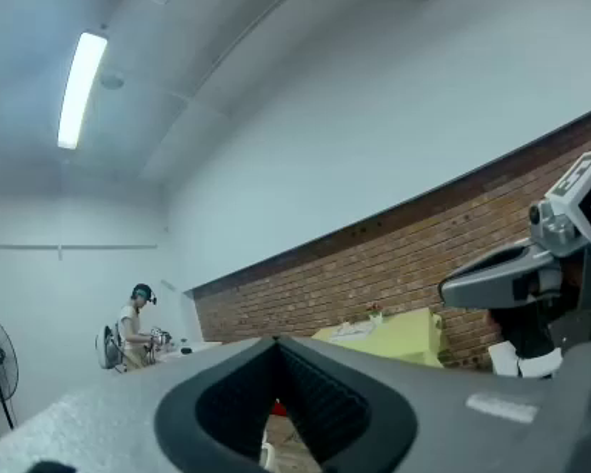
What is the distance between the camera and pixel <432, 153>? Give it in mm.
1172 millimeters
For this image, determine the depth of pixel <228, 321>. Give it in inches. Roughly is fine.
89 inches
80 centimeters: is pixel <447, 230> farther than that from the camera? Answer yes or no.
yes
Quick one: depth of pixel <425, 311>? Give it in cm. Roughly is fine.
130 centimeters
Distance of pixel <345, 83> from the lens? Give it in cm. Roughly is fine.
143 centimeters
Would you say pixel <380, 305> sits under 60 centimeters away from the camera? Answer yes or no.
no
